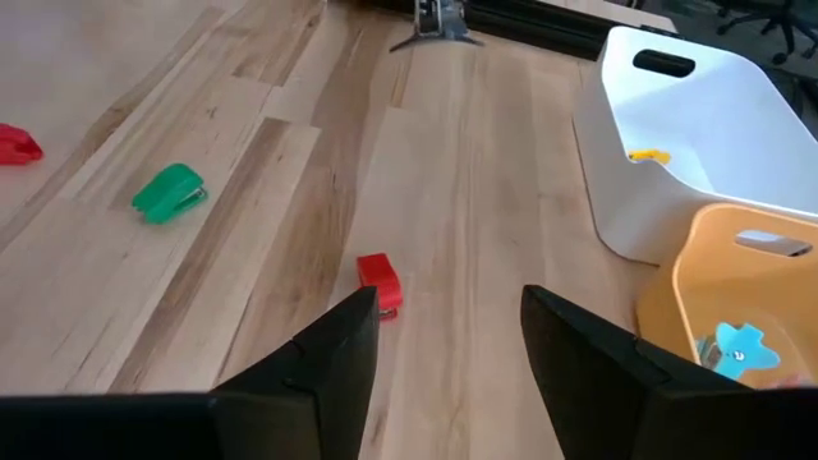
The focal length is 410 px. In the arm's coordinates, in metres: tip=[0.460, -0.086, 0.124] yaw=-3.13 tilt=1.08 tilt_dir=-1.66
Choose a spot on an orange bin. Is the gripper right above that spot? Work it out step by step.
Orange bin: pixel (734, 281)
Spot straight below the gripper: (392, 430)
Offset right in the image ≈ 0.222 m
Offset up in the image ≈ 0.096 m
Image right, in the arm's axes = (cos(yaw), sin(yaw)) = (cos(-3.13), sin(-3.13)) = (-1.000, -0.012)
Image up, in the arm's axes = (-sin(yaw), cos(yaw)) = (0.012, -1.000)
Move = offset right · image right + offset up · image up = 0.222 · (-1.000, -0.012) + 0.096 · (0.012, -1.000) = (-0.221, -0.099) m
Target = tip + move = (0.460, -0.086) + (-0.221, -0.099) = (0.239, -0.185) m
Length of the move = √((-0.221)² + (-0.099)²) = 0.242 m
Lined up (within 0.02 m)? 0.242 ≥ 0.02, so no
